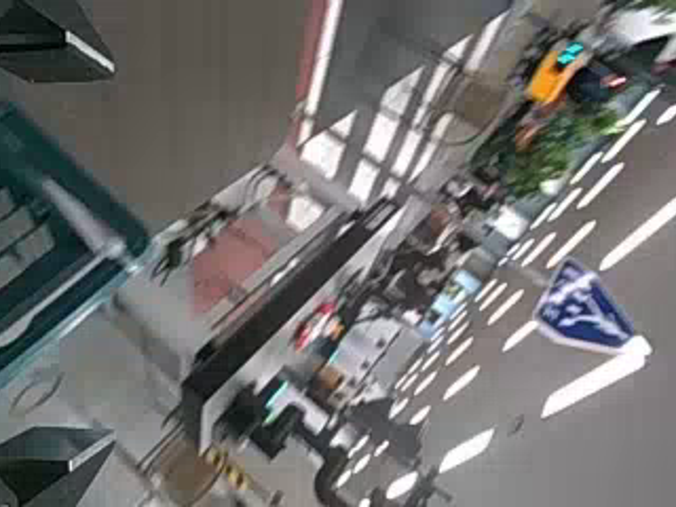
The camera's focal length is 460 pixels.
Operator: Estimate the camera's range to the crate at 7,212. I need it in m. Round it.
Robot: ~0.38 metres
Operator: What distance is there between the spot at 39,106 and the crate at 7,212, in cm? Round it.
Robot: ~11 centimetres
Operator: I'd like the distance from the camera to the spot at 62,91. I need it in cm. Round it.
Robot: ~44 centimetres
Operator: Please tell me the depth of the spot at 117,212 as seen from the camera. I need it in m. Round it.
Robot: ~0.34 metres
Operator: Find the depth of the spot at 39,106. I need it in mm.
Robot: ~425 millimetres
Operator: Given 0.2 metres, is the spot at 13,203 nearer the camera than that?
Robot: nope
